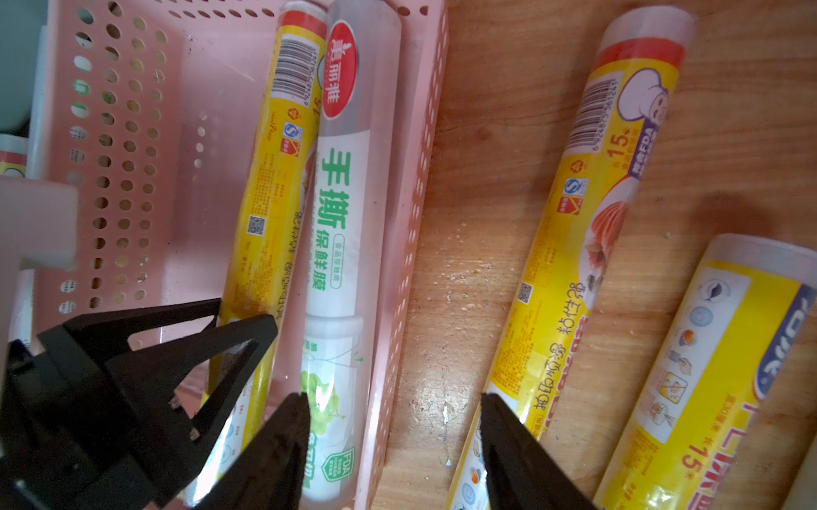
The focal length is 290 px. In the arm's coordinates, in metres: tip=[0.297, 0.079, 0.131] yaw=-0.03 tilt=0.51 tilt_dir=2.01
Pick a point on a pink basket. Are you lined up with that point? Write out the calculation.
Pink basket: at (157, 75)
Spot straight below the gripper: (442, 321)
Offset right in the image ≈ -0.232 m
Offset up in the image ≈ 0.182 m
Image right, in the arm's axes = (cos(yaw), sin(yaw)) = (cos(-0.03), sin(-0.03)) = (1.000, -0.030)
Image up, in the arm's axes = (-sin(yaw), cos(yaw)) = (0.030, 1.000)
Move = offset right × image right + offset up × image up = -0.232 × (1.000, -0.030) + 0.182 × (0.030, 1.000) = (-0.227, 0.189) m
New position = tip + move = (0.297, 0.079) + (-0.227, 0.189) = (0.070, 0.268) m
Length of the move = √((-0.227)² + 0.189²) = 0.295 m
Lined up (within 0.02 m)? 0.295 ≥ 0.02, so no
